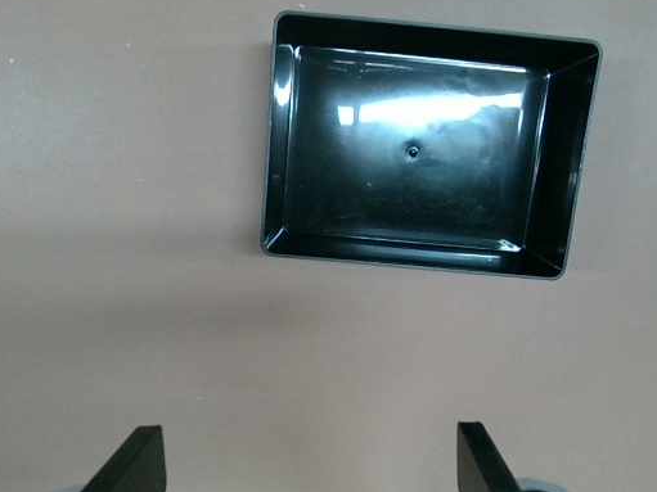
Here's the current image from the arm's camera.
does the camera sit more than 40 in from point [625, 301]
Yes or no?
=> no
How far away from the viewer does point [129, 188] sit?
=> 24.0 in
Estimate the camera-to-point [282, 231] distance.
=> 23.7 in
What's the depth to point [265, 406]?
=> 25.8 in
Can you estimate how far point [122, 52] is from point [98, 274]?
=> 10.6 in
